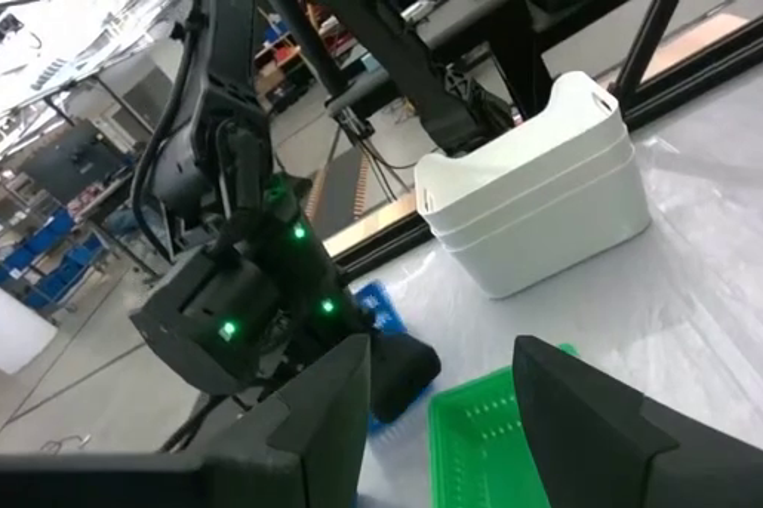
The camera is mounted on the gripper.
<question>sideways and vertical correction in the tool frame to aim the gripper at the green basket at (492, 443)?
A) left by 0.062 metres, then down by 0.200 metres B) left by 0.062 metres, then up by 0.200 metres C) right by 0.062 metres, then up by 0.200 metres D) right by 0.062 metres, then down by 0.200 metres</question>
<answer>D) right by 0.062 metres, then down by 0.200 metres</answer>
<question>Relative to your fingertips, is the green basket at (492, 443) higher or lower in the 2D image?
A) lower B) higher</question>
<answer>A) lower</answer>
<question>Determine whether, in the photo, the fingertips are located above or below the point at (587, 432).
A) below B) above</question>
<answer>B) above</answer>
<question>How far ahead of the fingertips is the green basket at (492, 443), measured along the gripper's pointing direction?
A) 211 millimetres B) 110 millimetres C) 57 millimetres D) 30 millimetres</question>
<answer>A) 211 millimetres</answer>
